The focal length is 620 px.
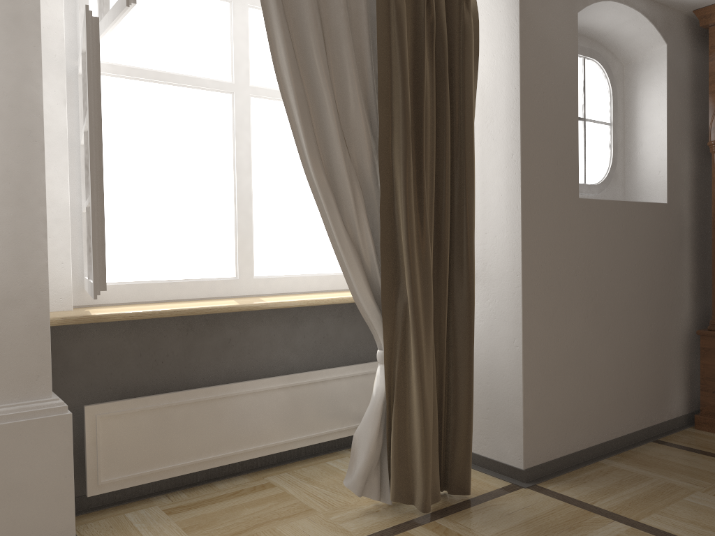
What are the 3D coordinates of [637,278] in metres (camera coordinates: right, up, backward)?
(1.44, -0.05, -3.18)

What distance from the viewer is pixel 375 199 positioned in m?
2.41

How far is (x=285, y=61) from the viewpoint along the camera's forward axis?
2.14 meters

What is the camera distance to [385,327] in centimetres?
235

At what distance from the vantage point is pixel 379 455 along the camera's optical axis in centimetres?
241

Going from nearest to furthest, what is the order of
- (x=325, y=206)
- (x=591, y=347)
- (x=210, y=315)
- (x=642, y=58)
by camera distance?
(x=325, y=206)
(x=210, y=315)
(x=591, y=347)
(x=642, y=58)

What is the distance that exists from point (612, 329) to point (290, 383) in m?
1.59

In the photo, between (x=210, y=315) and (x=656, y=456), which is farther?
(x=656, y=456)

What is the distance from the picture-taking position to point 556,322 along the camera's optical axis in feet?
9.16

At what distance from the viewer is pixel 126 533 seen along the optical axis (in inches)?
88.9

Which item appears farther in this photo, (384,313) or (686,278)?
(686,278)

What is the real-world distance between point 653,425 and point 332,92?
8.08 ft

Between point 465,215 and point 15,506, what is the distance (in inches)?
74.7

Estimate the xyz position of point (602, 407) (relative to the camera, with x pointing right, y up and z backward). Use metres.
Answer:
(1.20, -0.68, -3.02)

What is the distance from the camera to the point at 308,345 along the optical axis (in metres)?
3.07

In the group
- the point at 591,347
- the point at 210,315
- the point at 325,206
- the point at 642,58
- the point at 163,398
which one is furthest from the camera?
the point at 642,58

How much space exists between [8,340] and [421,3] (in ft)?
6.27

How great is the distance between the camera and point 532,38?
267 cm

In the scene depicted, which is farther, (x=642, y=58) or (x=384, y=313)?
(x=642, y=58)

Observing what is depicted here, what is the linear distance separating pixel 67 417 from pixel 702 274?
338cm

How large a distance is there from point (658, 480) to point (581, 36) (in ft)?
7.32

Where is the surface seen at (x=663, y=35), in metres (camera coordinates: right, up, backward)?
(1.63, 1.24, -3.31)

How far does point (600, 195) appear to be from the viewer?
3402 mm
